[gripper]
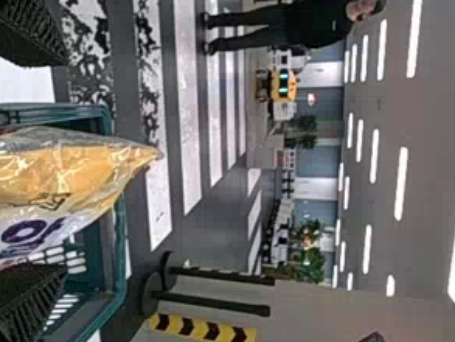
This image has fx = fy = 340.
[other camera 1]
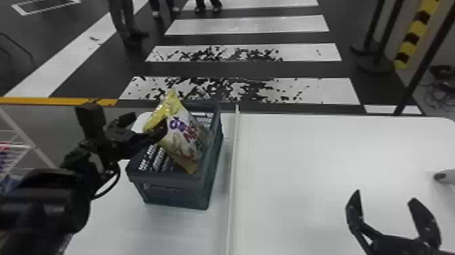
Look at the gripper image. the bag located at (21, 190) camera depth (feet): 0.5
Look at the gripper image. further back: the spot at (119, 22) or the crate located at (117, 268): spot at (119, 22)
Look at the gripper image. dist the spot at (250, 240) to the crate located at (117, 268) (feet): 23.4
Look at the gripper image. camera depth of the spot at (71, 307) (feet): 1.0
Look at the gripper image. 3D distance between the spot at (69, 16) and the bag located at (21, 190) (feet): 5.5
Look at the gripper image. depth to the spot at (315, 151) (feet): 41.9
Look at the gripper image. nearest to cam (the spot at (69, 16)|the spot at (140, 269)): spot at (69, 16)
